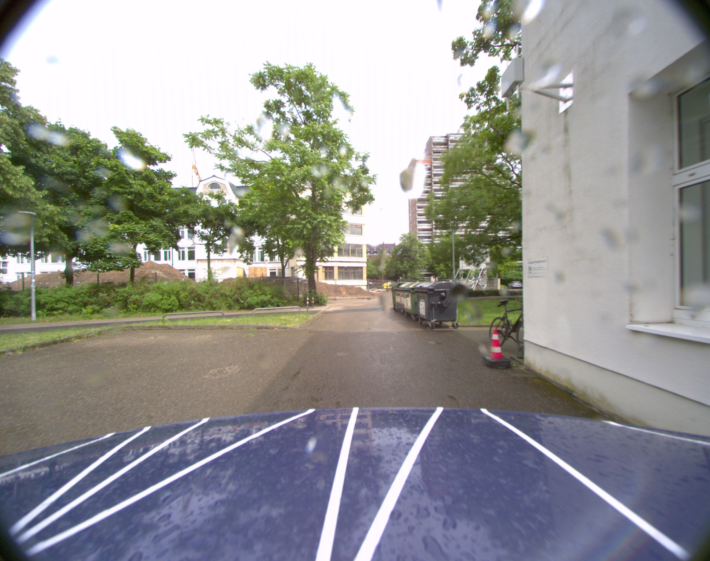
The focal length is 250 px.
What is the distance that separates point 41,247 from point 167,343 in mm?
11866

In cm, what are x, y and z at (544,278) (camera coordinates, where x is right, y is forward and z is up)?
(262, 347, 6)

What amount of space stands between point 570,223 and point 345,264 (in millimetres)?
42747

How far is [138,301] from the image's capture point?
41.0 feet

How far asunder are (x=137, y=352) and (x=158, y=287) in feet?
28.5

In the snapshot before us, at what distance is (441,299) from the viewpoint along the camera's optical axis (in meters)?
7.25

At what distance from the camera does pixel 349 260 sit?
150ft

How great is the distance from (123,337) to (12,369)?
278 centimetres

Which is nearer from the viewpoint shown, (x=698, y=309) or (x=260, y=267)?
(x=698, y=309)

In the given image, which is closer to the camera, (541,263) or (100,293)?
(541,263)

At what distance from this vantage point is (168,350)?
614 cm

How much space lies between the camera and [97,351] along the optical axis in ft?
20.2

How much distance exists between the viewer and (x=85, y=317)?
11.9m

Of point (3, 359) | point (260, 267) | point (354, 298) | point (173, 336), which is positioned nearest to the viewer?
point (3, 359)

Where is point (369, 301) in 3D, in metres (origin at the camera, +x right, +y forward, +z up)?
(1.28, 25.17, -1.79)

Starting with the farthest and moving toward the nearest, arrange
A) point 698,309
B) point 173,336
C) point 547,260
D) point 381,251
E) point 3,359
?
point 381,251 → point 173,336 → point 3,359 → point 547,260 → point 698,309

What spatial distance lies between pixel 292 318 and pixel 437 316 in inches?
242

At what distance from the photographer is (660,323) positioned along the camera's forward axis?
7.77 ft

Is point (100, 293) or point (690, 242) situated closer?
point (690, 242)

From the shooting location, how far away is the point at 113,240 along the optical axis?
12253mm

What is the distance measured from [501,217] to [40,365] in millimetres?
20339

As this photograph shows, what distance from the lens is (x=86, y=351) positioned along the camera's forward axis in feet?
20.6

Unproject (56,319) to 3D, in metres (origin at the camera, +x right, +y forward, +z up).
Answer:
(-13.27, 11.03, -1.59)
